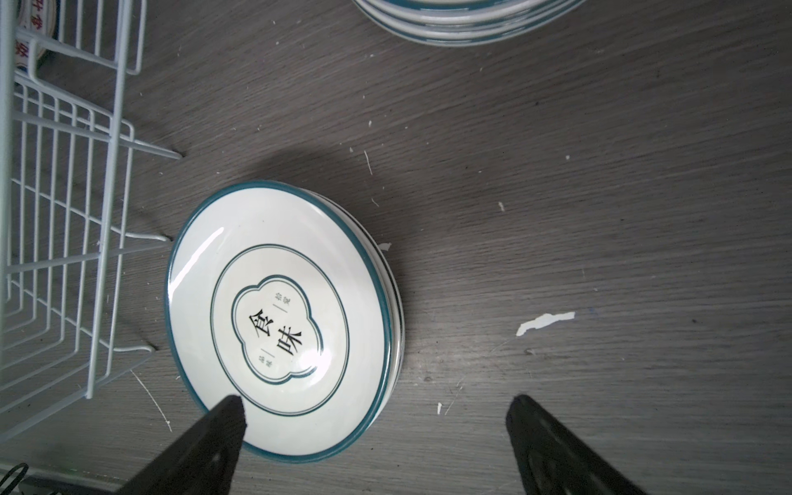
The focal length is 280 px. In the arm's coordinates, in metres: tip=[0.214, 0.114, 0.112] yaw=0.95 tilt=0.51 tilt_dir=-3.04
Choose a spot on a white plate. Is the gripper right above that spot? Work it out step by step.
White plate: at (279, 312)
Where the gripper would land: (434, 316)
Error right in the image ≈ -0.098 m
Error up in the image ≈ 0.003 m
Image right, in the arm's axes = (cos(yaw), sin(yaw)) = (cos(0.95), sin(0.95)) = (0.582, 0.813)
Image up, in the arm's axes = (-sin(yaw), cos(yaw)) = (-0.813, 0.582)
Move = error right · image right + error up · image up = -0.098 · (0.582, 0.813) + 0.003 · (-0.813, 0.582) = (-0.059, -0.078) m
Target = tip + move = (0.214, 0.114) + (-0.059, -0.078) = (0.155, 0.036) m
Distance to move = √((-0.059)² + (-0.078)²) = 0.098 m
Lined up (within 0.02 m)? 0.098 ≥ 0.02, so no
